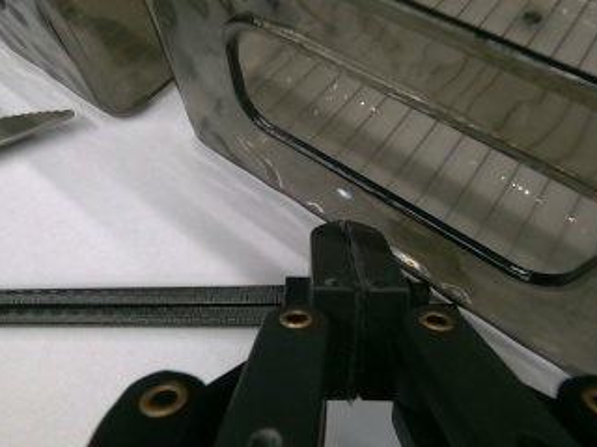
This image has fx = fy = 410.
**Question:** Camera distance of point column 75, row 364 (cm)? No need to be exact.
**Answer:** Somewhere near 11 centimetres.

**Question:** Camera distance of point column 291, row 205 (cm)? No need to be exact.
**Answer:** Somewhere near 13 centimetres.

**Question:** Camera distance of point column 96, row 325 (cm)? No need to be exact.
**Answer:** Somewhere near 11 centimetres.

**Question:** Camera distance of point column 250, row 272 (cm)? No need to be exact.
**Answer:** Somewhere near 12 centimetres.

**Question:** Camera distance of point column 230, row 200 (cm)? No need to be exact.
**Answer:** Somewhere near 13 centimetres.

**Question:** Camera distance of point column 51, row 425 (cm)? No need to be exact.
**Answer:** Somewhere near 10 centimetres.

